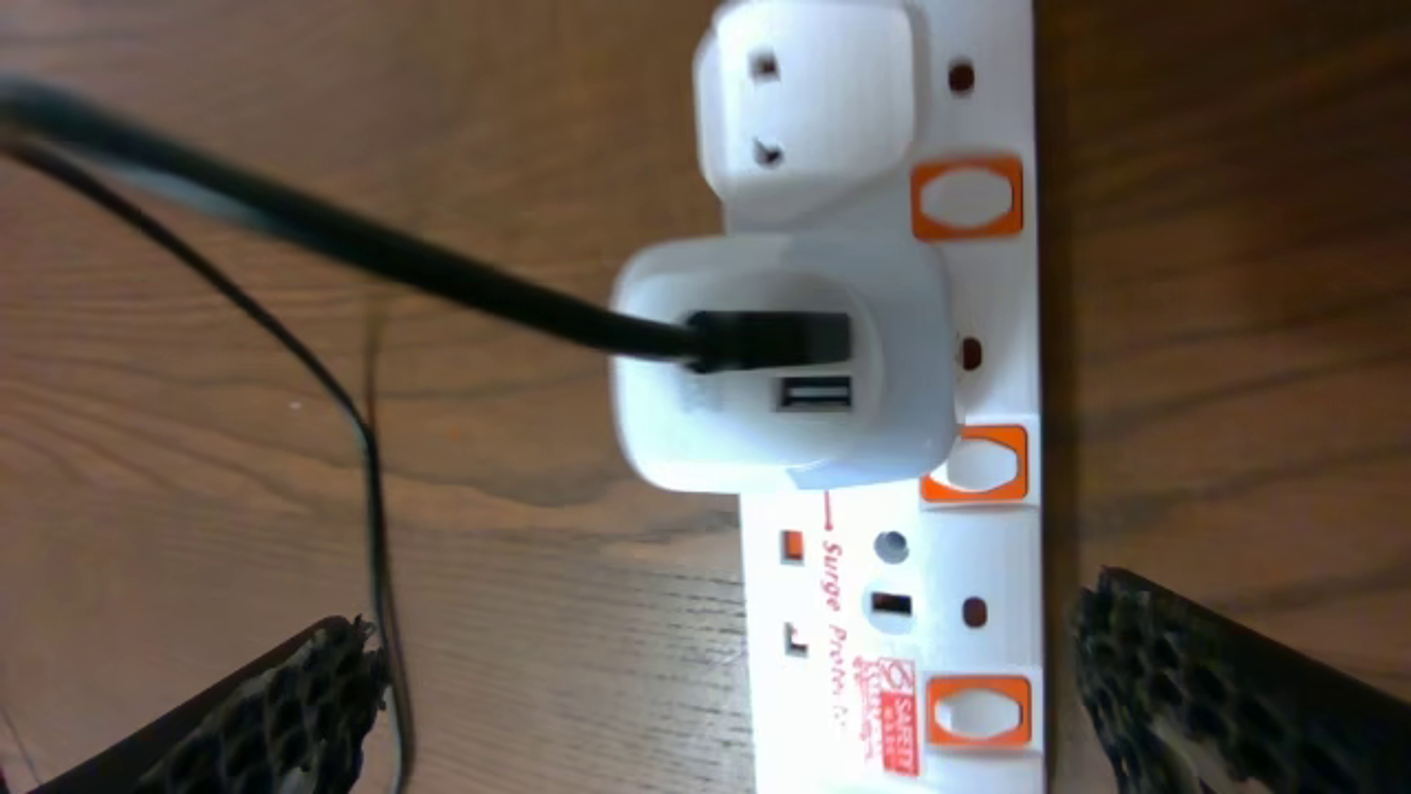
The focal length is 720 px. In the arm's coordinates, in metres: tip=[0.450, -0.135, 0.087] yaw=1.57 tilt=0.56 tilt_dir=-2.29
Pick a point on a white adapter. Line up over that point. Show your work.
White adapter: at (830, 426)
Spot straight below the gripper: (836, 532)
Error right in the picture ~ 0.007 m
Error up in the picture ~ 0.027 m
Picture right, in the arm's axes = (cos(yaw), sin(yaw)) = (cos(1.57), sin(1.57)) = (0.001, 1.000)
Picture up, in the arm's axes = (-sin(yaw), cos(yaw)) = (-1.000, 0.001)
Move = error right * picture right + error up * picture up = 0.007 * (0.001, 1.000) + 0.027 * (-1.000, 0.001) = (-0.027, 0.007) m
Target = tip + move = (0.450, -0.135) + (-0.027, 0.007) = (0.423, -0.128) m
Length of the move = sqrt((-0.027)**2 + 0.007**2) = 0.028 m
Already lined up (within 0.02 m)? 0.028 >= 0.02, so no
